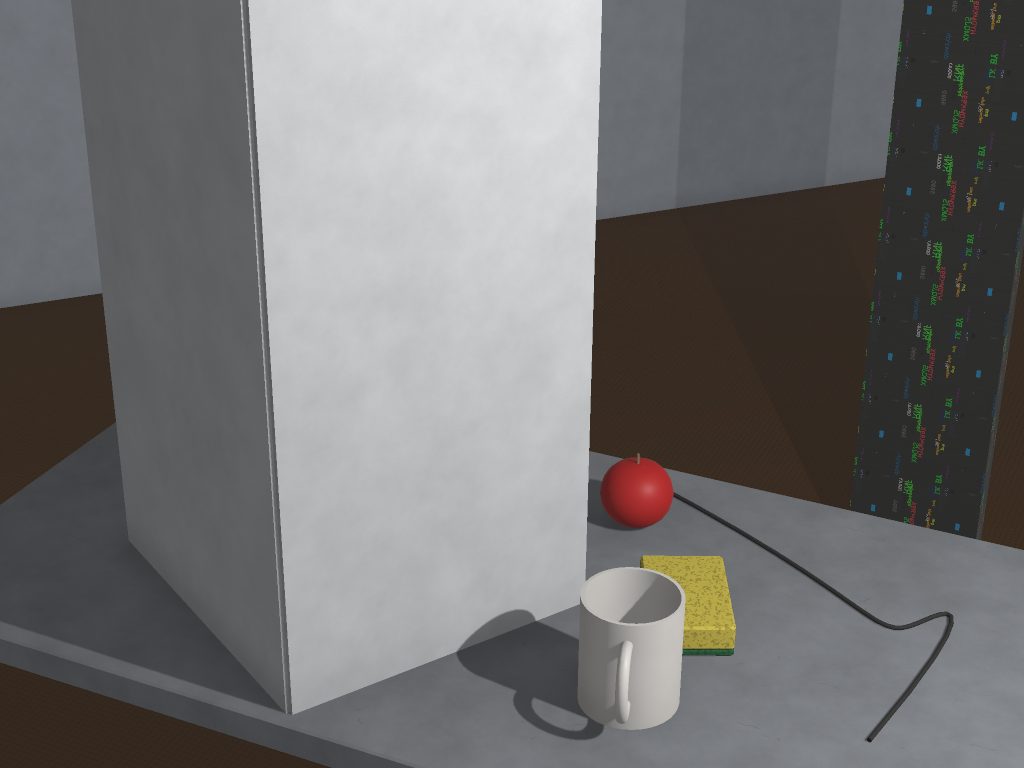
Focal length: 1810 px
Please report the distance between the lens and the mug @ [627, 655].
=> Looks like 138 cm.
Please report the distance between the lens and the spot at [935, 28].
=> Looks like 278 cm.
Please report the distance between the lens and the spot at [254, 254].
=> Looks like 128 cm.
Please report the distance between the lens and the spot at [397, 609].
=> Looks like 148 cm.
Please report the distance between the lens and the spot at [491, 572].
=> Looks like 152 cm.
